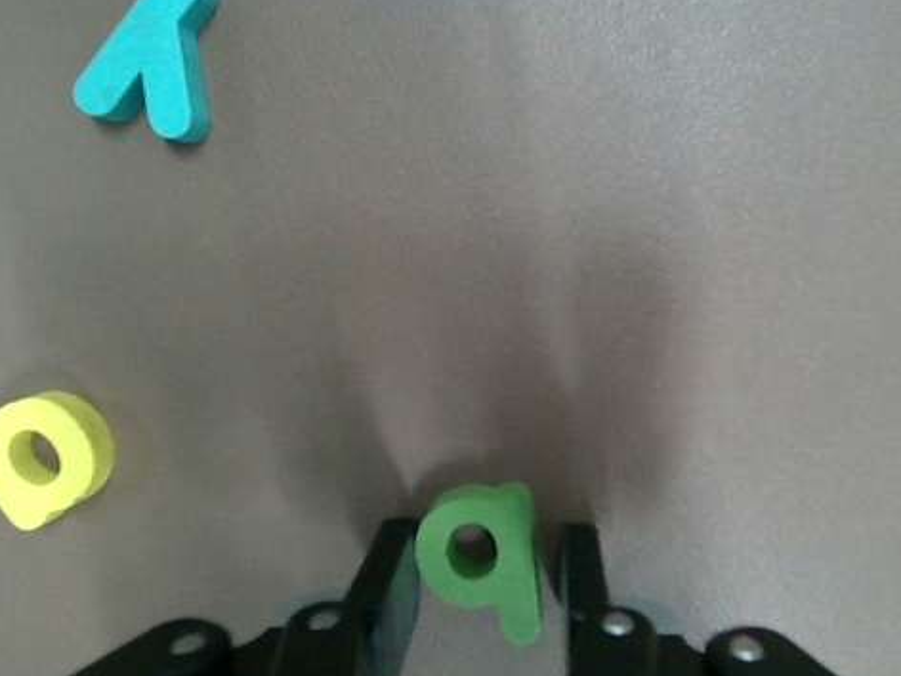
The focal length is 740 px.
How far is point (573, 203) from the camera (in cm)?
15.0
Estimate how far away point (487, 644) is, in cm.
16.1
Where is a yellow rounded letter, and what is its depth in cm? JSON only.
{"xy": [37, 457], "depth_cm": 15.8}
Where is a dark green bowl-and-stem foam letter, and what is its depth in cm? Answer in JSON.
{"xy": [480, 558], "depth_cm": 15.8}
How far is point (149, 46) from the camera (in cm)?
14.0
